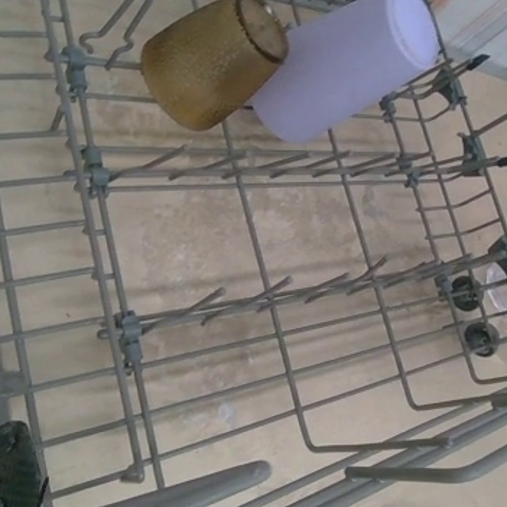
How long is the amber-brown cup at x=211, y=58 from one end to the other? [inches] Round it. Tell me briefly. Physically, the amber-brown cup at x=211, y=58 is about 4 inches in length.
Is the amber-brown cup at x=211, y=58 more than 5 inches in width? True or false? false
